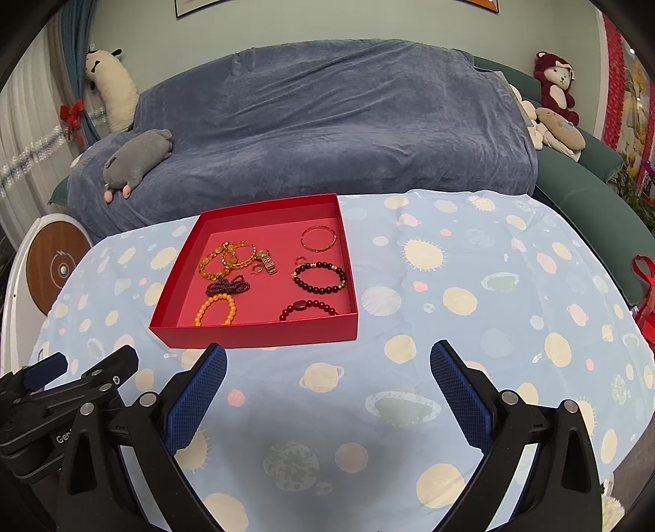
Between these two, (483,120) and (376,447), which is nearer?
(376,447)

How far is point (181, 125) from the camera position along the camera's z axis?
106.1cm

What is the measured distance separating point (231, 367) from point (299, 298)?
0.119 metres

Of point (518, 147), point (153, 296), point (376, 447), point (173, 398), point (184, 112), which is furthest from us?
point (184, 112)

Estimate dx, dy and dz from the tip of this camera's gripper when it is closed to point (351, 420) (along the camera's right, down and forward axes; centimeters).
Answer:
(2.0, 9.8, 8.0)

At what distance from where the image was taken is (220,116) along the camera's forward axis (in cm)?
103.2

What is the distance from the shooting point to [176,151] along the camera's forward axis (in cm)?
107.6

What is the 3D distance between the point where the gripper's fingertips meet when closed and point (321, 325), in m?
0.114

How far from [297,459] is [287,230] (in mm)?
337

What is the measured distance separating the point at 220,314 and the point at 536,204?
695 mm

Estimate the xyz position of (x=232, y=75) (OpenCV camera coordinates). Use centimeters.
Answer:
(-51.9, -107.8, 97.9)

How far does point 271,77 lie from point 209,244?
3.547 feet

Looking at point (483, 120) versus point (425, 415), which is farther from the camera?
point (483, 120)

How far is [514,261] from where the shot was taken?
0.327 meters

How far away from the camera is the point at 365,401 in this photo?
0.221 metres

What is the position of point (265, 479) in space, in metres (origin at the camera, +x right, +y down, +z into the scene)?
(-0.057, 0.184, 0.170)

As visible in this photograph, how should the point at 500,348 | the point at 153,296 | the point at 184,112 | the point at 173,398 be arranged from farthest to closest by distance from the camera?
the point at 184,112 > the point at 153,296 > the point at 500,348 > the point at 173,398

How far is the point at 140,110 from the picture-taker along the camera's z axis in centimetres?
100.8

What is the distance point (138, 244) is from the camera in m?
0.454

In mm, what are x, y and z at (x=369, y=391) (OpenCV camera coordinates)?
(39, 113, 228)

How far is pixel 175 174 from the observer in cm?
84.1

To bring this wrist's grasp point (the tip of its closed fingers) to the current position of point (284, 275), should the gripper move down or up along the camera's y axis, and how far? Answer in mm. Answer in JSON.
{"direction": "up", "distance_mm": 37}

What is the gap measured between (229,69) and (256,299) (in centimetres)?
140.1

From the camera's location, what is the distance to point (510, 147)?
2.671 feet

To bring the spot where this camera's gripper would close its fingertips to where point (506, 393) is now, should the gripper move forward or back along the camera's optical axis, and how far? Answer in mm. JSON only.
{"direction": "back", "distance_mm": 69}

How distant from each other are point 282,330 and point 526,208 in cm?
56.6

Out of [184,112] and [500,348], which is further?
[184,112]
